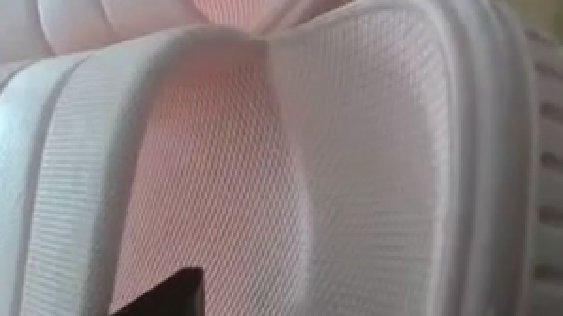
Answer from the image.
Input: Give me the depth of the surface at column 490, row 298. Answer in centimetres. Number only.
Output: 7.3
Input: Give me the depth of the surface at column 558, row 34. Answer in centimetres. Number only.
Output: 27.2
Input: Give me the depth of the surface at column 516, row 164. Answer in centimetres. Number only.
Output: 7.5
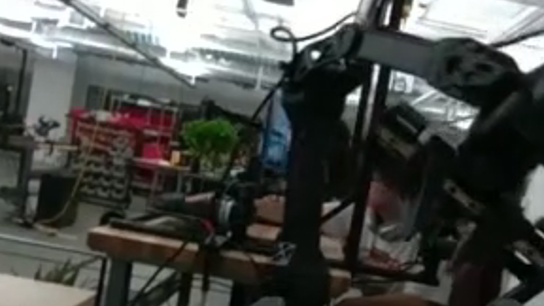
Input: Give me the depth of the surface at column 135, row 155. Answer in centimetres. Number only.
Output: 496.9
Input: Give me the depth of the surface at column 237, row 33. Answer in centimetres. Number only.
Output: 508.1
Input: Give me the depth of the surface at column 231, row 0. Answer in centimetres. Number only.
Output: 508.3
